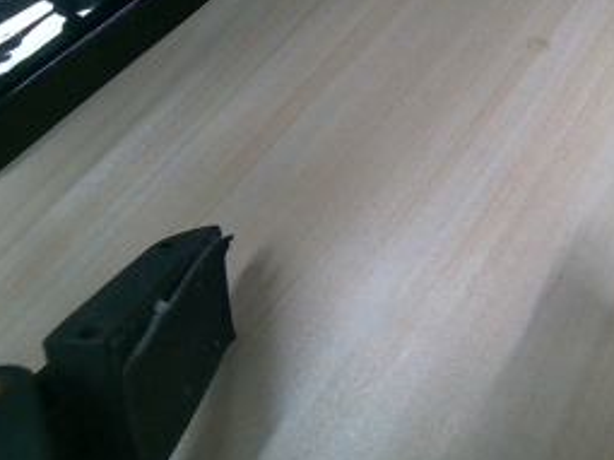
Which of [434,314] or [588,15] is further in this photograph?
[588,15]

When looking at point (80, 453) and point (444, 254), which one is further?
point (444, 254)

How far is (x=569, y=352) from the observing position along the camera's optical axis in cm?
9.6

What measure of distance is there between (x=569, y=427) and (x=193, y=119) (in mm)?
107

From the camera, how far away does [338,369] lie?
10.0cm

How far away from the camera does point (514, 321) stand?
0.329ft

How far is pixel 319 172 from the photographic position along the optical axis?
12.2 centimetres

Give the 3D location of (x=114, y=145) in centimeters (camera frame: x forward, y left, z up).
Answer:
(13.1, 4.5, 2.0)

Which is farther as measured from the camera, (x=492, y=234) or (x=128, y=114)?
(x=128, y=114)

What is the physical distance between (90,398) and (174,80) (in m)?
0.094

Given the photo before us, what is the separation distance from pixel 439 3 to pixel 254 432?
12.1 cm

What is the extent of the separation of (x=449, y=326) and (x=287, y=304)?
0.107 ft

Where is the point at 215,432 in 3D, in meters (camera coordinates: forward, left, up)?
(0.098, 0.016, -0.036)

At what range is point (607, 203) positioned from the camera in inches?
4.31

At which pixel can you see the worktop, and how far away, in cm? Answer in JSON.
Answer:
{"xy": [475, 114], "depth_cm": 12.5}

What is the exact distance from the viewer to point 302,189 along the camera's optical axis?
0.120 metres

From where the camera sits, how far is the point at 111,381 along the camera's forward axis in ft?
0.212

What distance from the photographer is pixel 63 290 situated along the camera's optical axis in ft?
0.376
